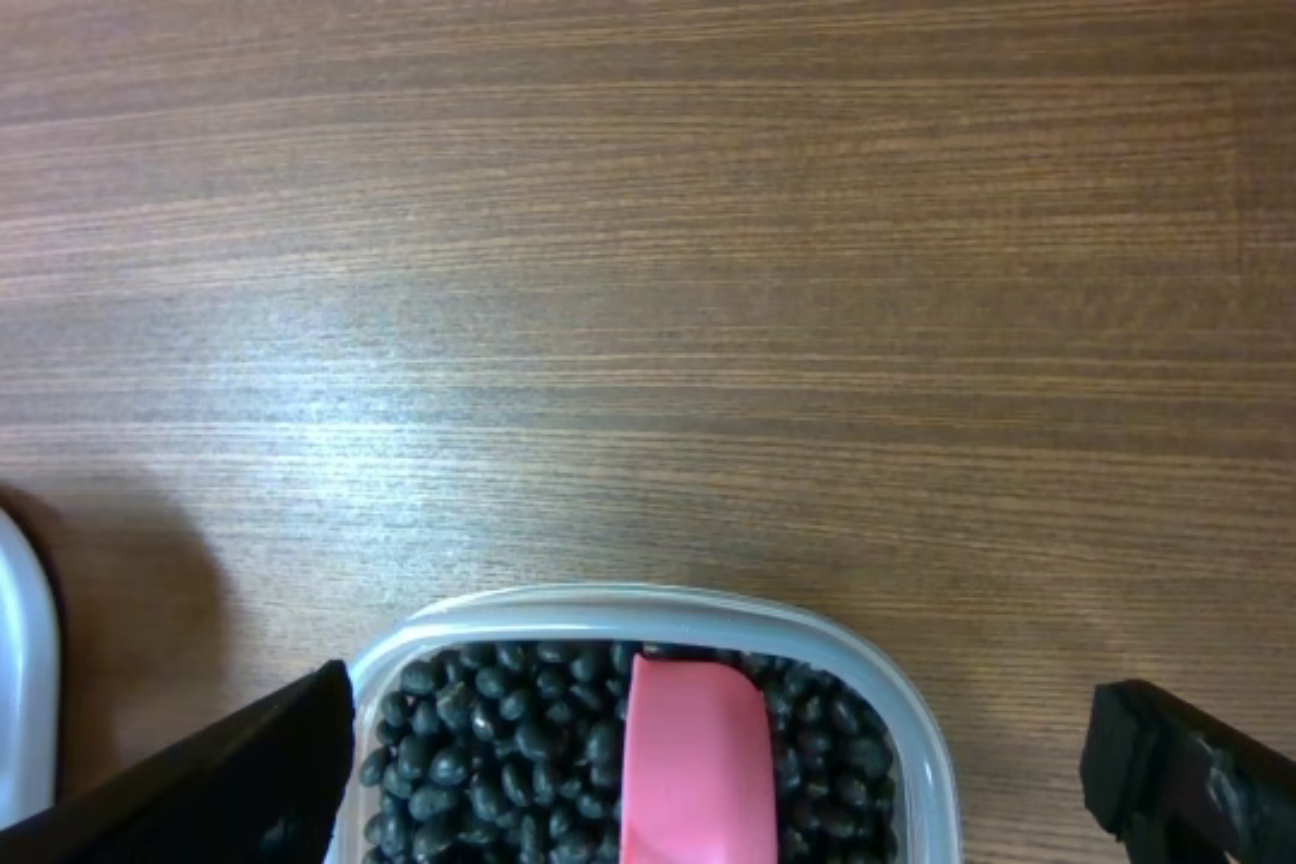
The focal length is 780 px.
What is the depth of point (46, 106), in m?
0.34
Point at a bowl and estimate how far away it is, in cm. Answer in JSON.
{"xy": [646, 613], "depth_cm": 18.6}
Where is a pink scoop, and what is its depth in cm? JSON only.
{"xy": [699, 793], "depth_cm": 17.6}
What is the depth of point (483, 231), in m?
0.29
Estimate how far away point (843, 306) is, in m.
0.26
